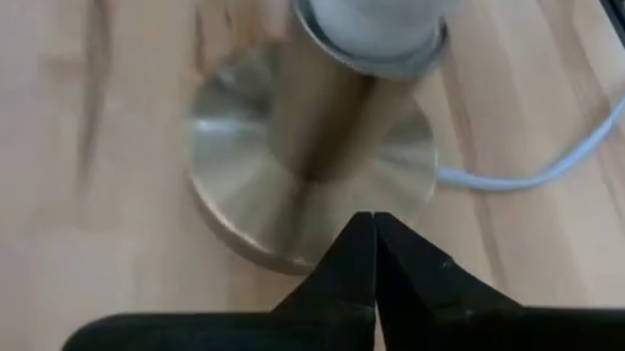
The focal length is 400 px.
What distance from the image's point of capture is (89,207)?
0.463ft

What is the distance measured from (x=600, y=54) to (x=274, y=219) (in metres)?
0.232

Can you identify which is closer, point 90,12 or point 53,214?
point 53,214

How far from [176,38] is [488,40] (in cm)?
16.6

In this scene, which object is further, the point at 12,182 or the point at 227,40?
the point at 227,40

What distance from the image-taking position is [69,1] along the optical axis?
0.175 meters

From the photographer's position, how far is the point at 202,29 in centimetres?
18.3

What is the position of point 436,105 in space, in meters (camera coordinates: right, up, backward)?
(0.060, 0.034, -0.191)

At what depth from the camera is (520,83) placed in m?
0.208

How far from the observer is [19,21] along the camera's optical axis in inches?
6.55

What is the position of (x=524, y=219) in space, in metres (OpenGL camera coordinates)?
(0.094, -0.020, -0.172)

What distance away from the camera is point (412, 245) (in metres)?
0.081

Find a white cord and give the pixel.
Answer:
(561, 168)

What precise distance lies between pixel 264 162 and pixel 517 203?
11.5 cm

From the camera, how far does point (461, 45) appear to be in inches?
8.37

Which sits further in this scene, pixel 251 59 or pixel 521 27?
pixel 521 27

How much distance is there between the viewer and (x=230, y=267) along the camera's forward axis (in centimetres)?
14.1

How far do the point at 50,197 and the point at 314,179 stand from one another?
0.090 meters
